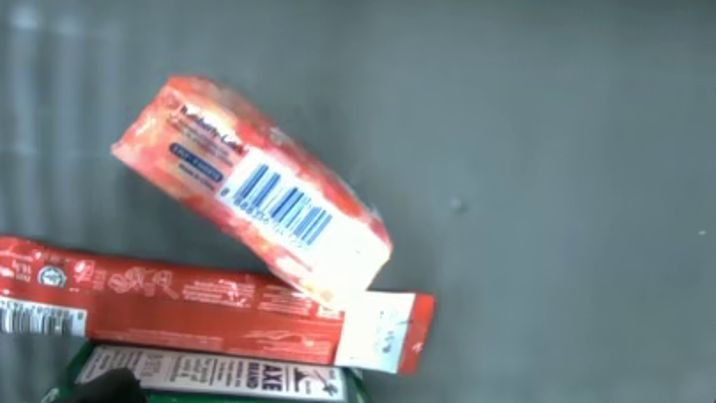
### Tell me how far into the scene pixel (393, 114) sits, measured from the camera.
209 millimetres

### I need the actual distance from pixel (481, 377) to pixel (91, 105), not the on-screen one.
176 millimetres

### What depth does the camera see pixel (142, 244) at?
205 millimetres

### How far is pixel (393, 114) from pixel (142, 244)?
97 millimetres

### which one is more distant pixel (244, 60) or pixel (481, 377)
pixel (481, 377)

